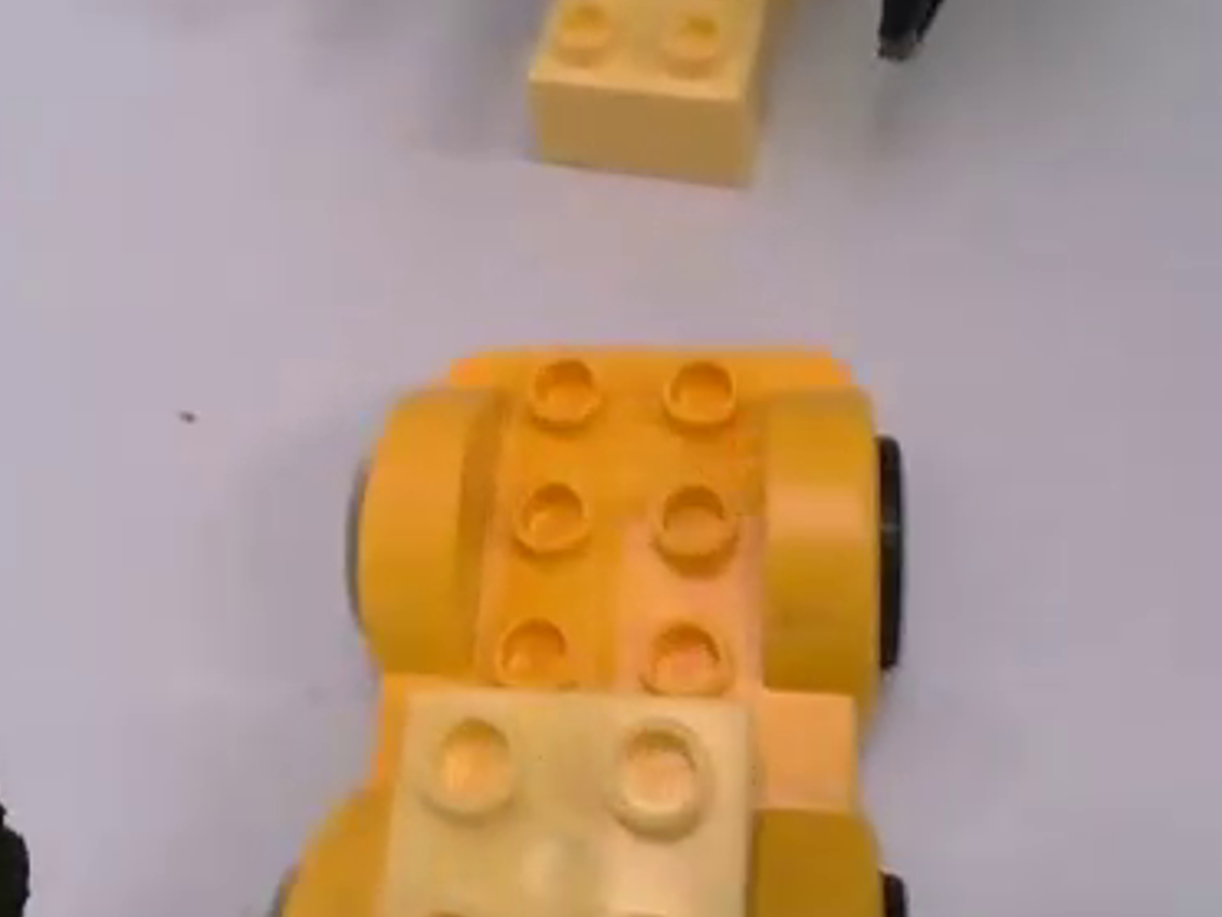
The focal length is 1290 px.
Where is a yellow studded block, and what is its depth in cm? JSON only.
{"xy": [665, 14], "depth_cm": 18.5}
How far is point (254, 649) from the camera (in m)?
0.17
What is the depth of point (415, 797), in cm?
11.4
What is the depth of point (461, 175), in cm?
20.2
